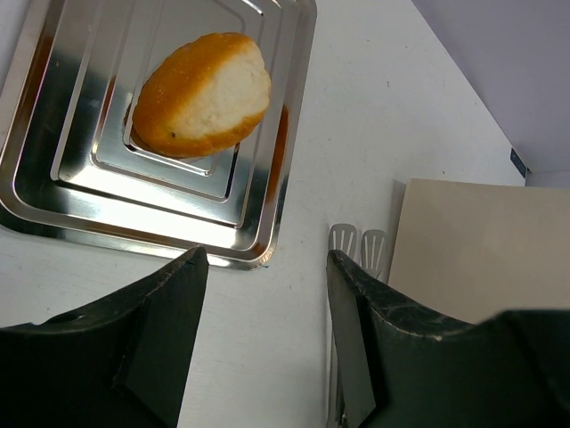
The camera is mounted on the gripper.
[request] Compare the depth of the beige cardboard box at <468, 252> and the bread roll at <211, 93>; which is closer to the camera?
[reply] the bread roll
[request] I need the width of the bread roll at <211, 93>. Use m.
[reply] 0.091 m
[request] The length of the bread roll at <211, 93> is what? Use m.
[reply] 0.130 m
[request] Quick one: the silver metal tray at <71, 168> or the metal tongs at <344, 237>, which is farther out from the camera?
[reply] the metal tongs
